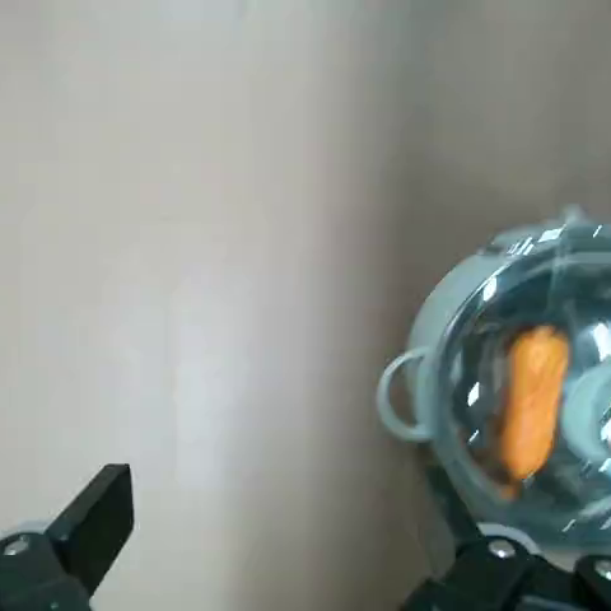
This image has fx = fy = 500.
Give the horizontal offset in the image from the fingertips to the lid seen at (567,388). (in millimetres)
Maybe 232 millimetres right.
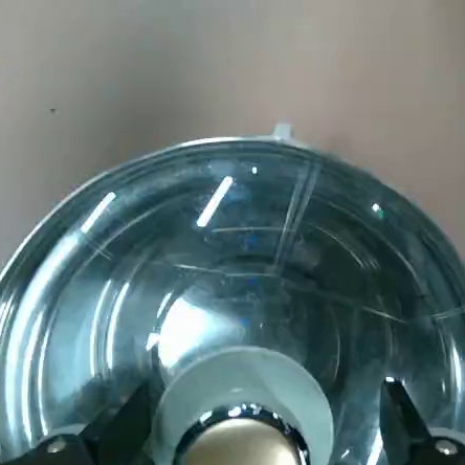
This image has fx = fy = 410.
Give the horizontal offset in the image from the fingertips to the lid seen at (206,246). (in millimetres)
Maybe 36 millimetres left.
